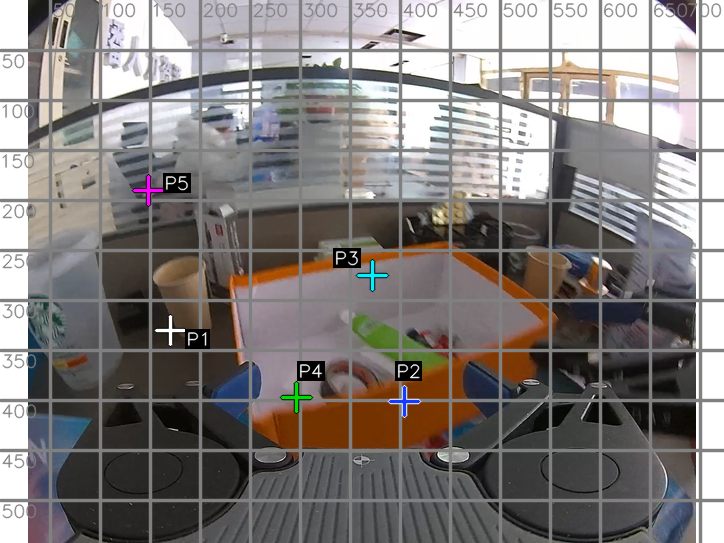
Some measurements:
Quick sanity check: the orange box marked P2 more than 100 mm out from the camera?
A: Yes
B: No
A
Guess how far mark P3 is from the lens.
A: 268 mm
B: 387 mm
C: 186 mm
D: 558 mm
B
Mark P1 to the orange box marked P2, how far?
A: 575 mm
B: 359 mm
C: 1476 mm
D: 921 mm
B
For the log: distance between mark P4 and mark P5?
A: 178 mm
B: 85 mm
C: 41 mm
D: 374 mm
D
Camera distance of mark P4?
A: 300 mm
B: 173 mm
A
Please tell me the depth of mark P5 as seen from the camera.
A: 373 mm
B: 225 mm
A
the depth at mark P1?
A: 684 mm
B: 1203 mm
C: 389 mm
C
